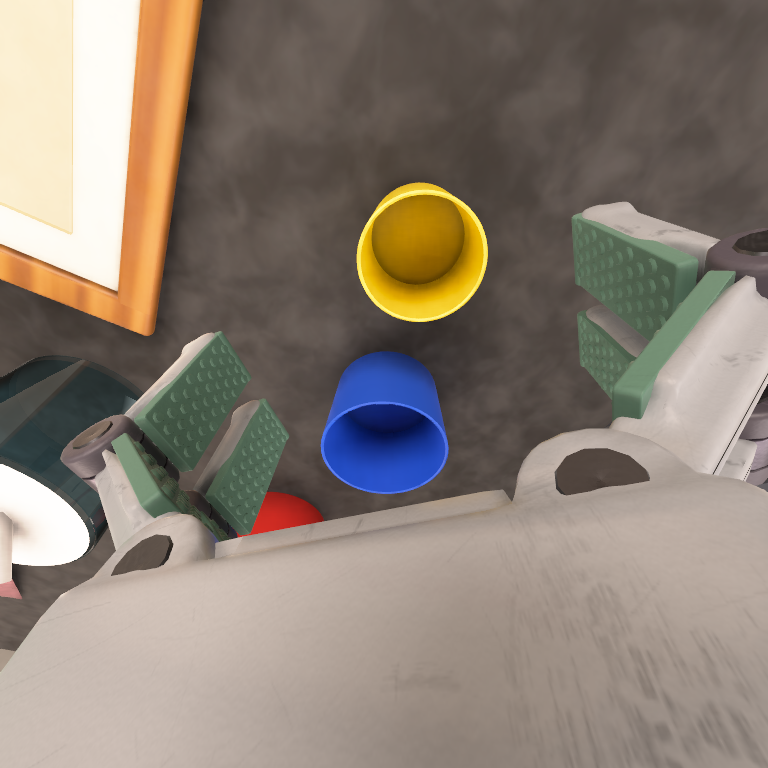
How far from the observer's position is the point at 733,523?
0.093 feet

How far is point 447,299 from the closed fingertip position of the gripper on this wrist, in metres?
0.19

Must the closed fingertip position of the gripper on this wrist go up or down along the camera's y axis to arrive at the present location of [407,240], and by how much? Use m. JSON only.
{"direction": "up", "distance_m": 0.112}

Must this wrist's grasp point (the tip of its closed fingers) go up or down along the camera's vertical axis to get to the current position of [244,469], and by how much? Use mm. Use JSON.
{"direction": "down", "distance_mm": 41}

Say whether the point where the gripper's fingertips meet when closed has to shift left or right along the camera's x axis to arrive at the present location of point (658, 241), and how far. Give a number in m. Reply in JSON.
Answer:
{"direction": "right", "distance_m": 0.048}

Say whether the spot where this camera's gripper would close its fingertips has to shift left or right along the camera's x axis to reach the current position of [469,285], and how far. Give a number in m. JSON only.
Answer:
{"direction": "right", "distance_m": 0.060}

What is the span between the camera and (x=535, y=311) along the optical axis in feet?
1.21

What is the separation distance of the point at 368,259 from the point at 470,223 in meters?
0.08

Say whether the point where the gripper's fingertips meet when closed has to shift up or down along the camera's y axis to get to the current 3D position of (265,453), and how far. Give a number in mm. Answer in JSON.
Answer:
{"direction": "down", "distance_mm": 38}

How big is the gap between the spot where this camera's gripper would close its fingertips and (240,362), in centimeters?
5.7

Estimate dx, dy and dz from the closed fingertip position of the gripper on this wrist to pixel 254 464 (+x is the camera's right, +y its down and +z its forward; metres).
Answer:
(-0.050, 0.040, -0.002)

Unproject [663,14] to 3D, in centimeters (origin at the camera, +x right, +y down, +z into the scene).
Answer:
(18.5, -24.4, 24.7)

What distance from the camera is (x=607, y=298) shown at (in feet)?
0.31

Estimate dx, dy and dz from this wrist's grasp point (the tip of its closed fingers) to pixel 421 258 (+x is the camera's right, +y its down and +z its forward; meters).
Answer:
(0.027, -0.099, 0.205)

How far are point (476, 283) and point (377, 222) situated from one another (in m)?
0.10

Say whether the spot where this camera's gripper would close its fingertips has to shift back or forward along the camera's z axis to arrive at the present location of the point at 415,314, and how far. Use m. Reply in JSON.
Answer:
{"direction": "forward", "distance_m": 0.172}

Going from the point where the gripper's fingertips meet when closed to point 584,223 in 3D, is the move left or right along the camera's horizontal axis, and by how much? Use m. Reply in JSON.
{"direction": "right", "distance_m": 0.045}

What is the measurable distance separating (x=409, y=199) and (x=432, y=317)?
0.333 ft

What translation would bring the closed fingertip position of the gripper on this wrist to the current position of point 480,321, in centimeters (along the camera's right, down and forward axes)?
(9.1, -5.0, 24.8)

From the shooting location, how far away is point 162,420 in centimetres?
9.4
